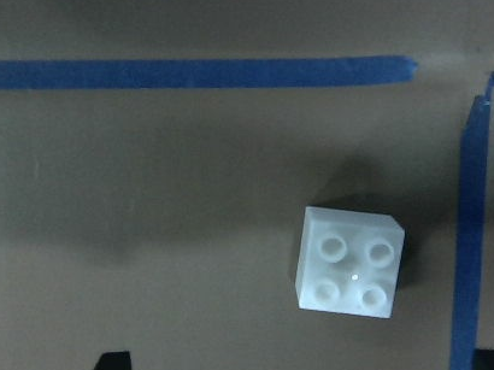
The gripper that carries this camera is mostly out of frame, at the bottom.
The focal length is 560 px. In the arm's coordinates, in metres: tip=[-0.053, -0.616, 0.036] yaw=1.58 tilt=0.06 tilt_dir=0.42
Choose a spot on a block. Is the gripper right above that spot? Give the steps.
Block: pixel (350, 250)
Spot straight below the gripper: (292, 297)
Error right in the image ≈ 0.018 m
Error up in the image ≈ 0.023 m
Image right, in the arm's axes = (cos(yaw), sin(yaw)) = (cos(1.58), sin(1.58)) = (-0.009, 1.000)
Image up, in the arm's axes = (-sin(yaw), cos(yaw)) = (-1.000, -0.009)
Move = error right × image right + error up × image up = 0.018 × (-0.009, 1.000) + 0.023 × (-1.000, -0.009) = (-0.023, 0.018) m
New position = tip + move = (-0.053, -0.616) + (-0.023, 0.018) = (-0.076, -0.598) m
Length of the move = √((-0.023)² + 0.018²) = 0.029 m
Lined up (within 0.02 m)? 0.029 ≥ 0.02, so no
